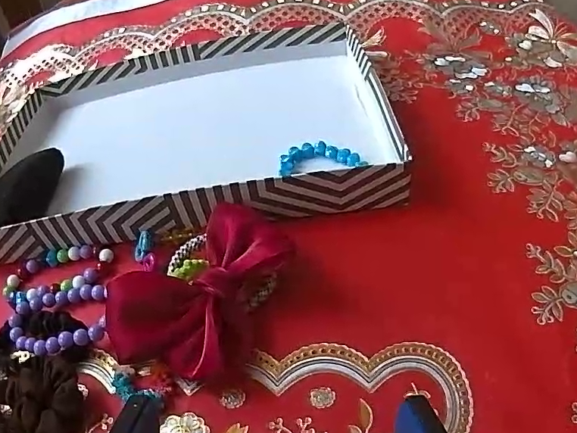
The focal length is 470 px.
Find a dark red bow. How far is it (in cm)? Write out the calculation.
Position in the image: (188, 325)
Endpoints: (121, 360), (289, 240)
Size in pixels = √((289 - 121)² + (360 - 240)²) = 206 px
Real size ≈ 10.8 cm
Distance from the camera = focal length × real size / size in pixels = 470 × 10.8 / 206 = 24.6 cm
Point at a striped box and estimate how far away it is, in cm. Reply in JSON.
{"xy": [381, 185], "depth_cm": 26.9}
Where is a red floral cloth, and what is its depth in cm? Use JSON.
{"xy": [562, 284], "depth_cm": 23.5}
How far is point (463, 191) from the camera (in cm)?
28.9
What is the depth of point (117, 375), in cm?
23.7
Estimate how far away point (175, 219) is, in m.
0.287
